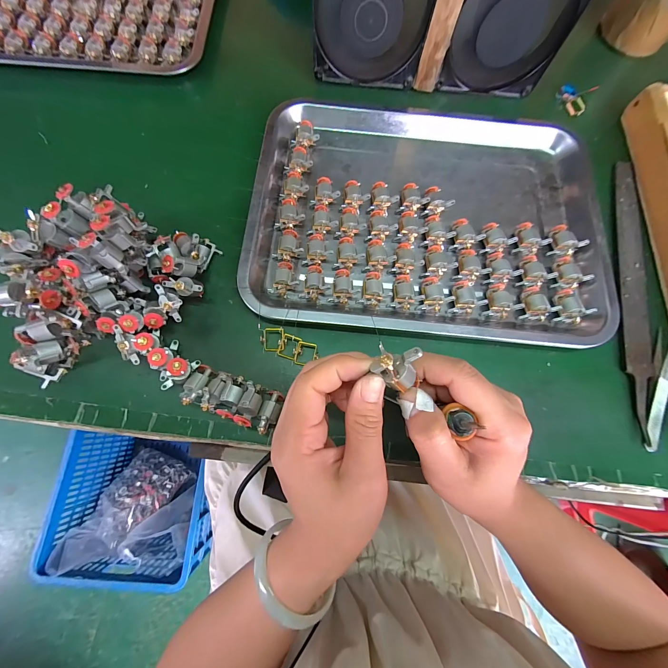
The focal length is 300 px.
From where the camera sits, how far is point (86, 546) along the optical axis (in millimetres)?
744

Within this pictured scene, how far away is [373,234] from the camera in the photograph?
11.67 inches

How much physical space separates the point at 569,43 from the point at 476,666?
72.9 cm

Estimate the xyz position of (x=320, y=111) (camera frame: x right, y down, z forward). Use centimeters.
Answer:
(-1.5, -25.1, 33.5)

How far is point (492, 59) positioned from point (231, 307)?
40.9 centimetres

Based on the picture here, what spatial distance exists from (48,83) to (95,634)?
1.291 meters

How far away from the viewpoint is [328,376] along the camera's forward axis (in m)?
0.157

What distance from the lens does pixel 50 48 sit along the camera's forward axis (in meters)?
0.349

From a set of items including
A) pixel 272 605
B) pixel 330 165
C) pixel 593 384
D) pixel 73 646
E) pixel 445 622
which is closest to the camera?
pixel 272 605

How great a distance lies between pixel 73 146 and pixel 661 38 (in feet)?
2.397

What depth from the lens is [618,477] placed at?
0.808 feet

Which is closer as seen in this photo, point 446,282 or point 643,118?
point 446,282

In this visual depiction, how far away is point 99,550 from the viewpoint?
0.749 m

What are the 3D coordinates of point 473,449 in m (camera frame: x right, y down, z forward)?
(0.075, 0.062, 0.160)

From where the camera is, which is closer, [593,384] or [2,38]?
[593,384]

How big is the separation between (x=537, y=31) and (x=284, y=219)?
347 millimetres

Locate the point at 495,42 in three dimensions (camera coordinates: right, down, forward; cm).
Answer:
(17.9, -32.4, 33.0)

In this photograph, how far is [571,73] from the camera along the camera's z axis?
1.460 ft

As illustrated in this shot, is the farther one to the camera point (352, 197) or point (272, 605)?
point (352, 197)

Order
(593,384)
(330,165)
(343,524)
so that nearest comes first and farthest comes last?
(343,524) → (593,384) → (330,165)

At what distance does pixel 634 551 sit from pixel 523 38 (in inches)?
55.21

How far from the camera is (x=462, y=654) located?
7.06 inches

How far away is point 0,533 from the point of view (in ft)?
2.952
